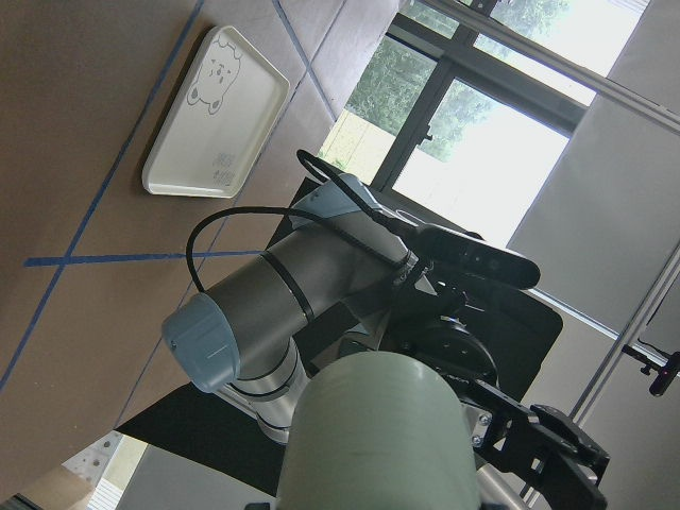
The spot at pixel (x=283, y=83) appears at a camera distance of 81.4 cm.
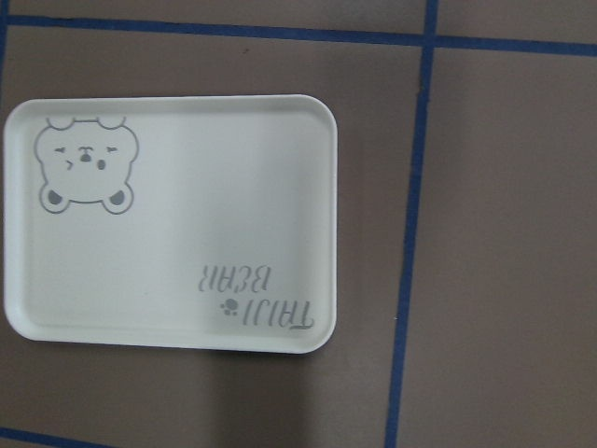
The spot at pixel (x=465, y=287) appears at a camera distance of 36.9 cm.
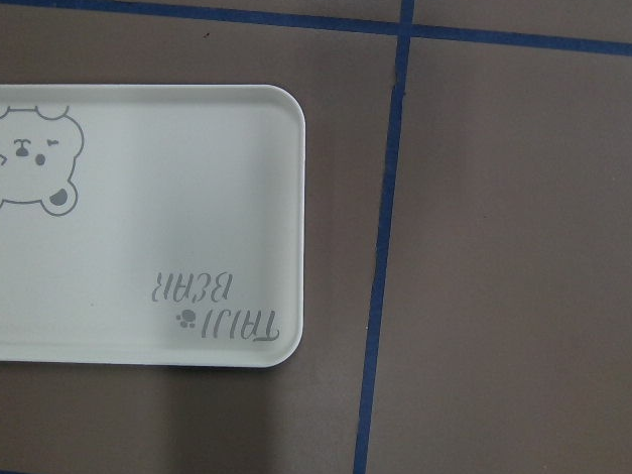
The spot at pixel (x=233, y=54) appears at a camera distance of 37.7 cm.
